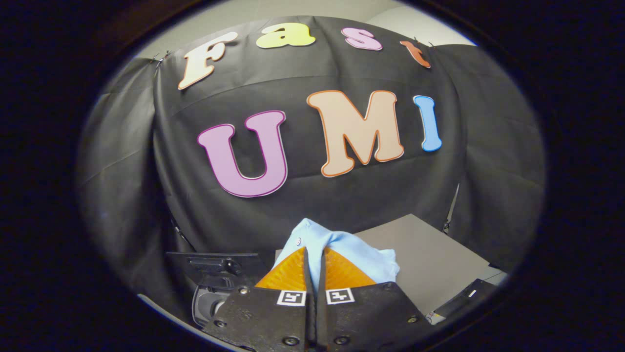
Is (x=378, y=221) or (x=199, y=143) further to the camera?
(x=378, y=221)

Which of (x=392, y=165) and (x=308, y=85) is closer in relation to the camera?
(x=308, y=85)

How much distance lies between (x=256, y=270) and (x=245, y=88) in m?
0.624

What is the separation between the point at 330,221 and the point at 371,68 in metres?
0.701

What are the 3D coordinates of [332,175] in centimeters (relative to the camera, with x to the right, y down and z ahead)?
(5.1, -2.5, 52.5)

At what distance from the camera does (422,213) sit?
673mm

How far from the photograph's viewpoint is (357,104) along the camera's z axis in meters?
0.454

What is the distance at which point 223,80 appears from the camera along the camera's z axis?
36.4cm

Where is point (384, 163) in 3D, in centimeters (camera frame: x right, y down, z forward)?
(24.5, -7.9, 54.3)

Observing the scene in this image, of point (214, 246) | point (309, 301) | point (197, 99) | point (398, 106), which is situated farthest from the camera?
point (214, 246)

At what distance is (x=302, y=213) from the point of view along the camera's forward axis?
0.572 metres

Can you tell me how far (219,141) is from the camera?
445mm

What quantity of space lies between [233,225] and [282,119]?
491 mm

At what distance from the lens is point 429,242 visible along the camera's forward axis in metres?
0.254

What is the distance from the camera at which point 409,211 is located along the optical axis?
2.142 ft

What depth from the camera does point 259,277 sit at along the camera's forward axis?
363 mm

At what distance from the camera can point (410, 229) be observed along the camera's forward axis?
0.315 metres

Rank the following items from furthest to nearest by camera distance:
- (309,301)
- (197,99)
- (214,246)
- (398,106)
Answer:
(214,246) > (398,106) > (197,99) > (309,301)

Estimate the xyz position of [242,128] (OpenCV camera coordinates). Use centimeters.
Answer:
(-23.2, -19.5, 44.0)

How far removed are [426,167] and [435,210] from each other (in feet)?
1.064

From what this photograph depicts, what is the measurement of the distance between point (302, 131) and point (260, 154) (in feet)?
0.516

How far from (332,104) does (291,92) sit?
0.134m
